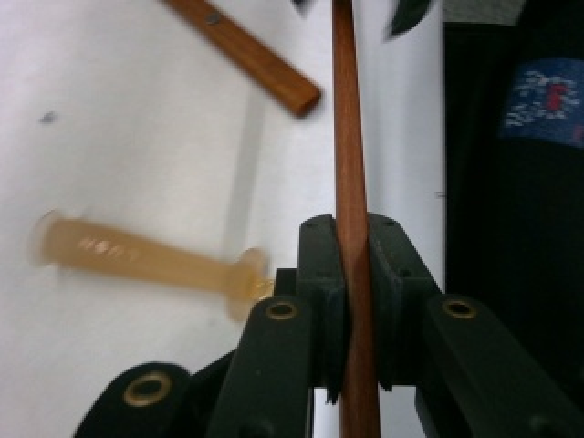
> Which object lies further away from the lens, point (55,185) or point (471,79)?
Point (471,79).
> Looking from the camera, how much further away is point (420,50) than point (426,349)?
0.120 m.
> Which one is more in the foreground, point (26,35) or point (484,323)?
Point (484,323).
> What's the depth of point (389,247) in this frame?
0.086 m.
